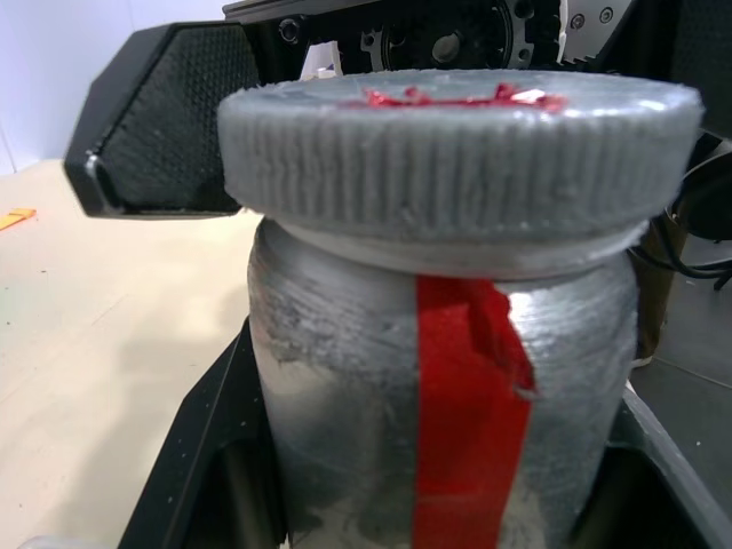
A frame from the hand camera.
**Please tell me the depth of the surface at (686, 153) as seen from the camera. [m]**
0.053 m.

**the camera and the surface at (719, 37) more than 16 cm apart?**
No.

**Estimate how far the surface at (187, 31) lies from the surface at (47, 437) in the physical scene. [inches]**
10.8 in.

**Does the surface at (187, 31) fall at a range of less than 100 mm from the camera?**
Yes.

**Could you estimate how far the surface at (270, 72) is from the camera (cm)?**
8.4 cm.

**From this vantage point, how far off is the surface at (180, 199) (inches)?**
2.5 in.

